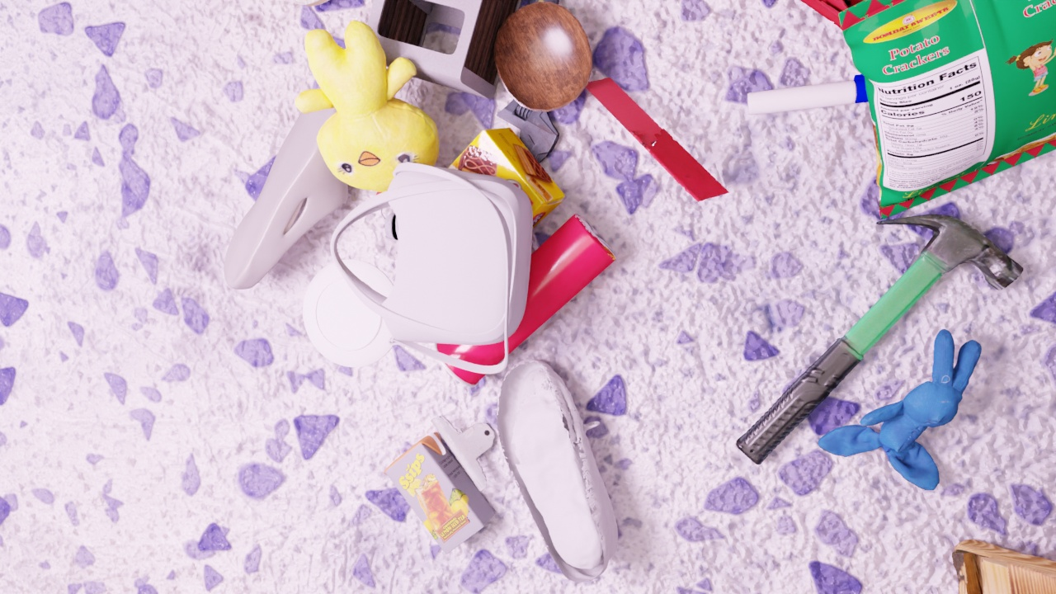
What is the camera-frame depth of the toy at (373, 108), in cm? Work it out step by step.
Edge pixels: (308, 31), (387, 187)
True span across the view ≈ 18.7 cm
Apparent span = √((387 - 308)² + (187 - 31)²) = 175 px
Focal length ≈ 760 px
Depth = focal length · true span / apparent span = 760 · 18.7 / 175 = 81.2 cm
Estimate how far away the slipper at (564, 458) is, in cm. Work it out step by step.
Edge pixels: (517, 364), (596, 577)
True span across the view ≈ 25.4 cm
Apparent span = √((596 - 517)² + (577 - 364)²) = 227 px
Depth = focal length · true span / apparent span = 760 · 25.4 / 227 = 85.0 cm
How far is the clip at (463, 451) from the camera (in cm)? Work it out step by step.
Edge pixels: (433, 418), (485, 489)
True span across the view ≈ 10.5 cm
Apparent span = √((485 - 433)² + (489 - 418)²) = 88 px
Depth = focal length · true span / apparent span = 760 · 10.5 / 88 = 90.7 cm
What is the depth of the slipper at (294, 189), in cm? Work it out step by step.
Edge pixels: (331, 110), (233, 289)
True span across the view ≈ 24.4 cm
Apparent span = √((331 - 233)² + (289 - 110)²) = 204 px
Depth = focal length · true span / apparent span = 760 · 24.4 / 204 = 90.9 cm
